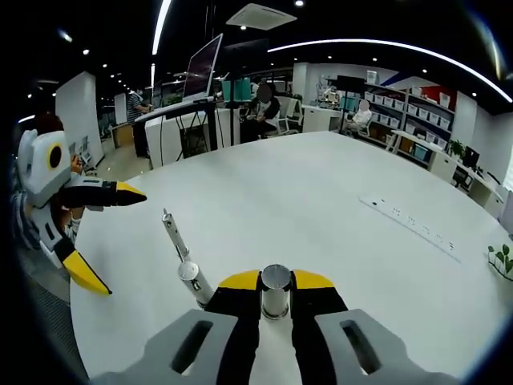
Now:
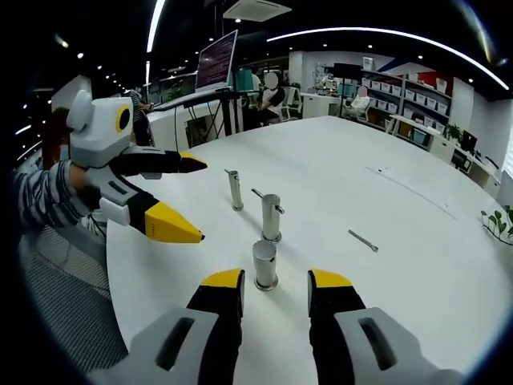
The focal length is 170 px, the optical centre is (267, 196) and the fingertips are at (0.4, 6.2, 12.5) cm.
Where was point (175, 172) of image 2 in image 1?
[114, 206]
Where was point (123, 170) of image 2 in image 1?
[65, 204]
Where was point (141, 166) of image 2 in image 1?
[79, 201]
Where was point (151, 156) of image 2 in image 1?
[90, 188]
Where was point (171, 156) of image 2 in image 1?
[109, 189]
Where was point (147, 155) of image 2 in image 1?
[86, 188]
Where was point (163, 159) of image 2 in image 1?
[100, 192]
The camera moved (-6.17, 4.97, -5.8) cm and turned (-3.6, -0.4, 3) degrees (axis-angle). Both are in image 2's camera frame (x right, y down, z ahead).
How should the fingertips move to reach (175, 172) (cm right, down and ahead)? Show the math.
In image 1: (114, 206)
Lens distortion: too large to triangulate
Estimated depth ≈ 21.1 cm
Right of the camera ≈ -12.8 cm
Down from the camera ≈ -3.2 cm
From the fingertips = (right, down, depth) - fingertips = (-12.8, -3.2, 21.1) - (0.4, 6.2, 12.5) = (-13.2, -9.4, 8.6) cm
Between the fingers? no
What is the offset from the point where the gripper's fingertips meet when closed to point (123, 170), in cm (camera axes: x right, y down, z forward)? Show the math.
In image 1: (65, 204)
Lens distortion: too large to triangulate
Estimated depth ≈ 15.8 cm
Right of the camera ≈ -18.6 cm
Down from the camera ≈ -3.3 cm
From the fingertips = (right, down, depth) - fingertips = (-18.6, -3.3, 15.8) - (0.4, 6.2, 12.5) = (-19.0, -9.5, 3.3) cm
Between the fingers? no
